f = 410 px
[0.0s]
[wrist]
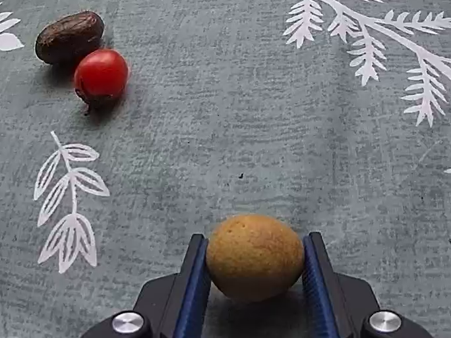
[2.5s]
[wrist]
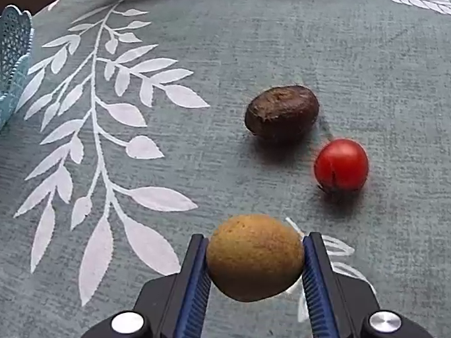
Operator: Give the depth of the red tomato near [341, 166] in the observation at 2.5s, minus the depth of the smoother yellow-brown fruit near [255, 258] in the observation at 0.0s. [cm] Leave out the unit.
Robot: 8.4
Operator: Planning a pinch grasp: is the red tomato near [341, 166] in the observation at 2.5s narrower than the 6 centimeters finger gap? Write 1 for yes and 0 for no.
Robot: 1
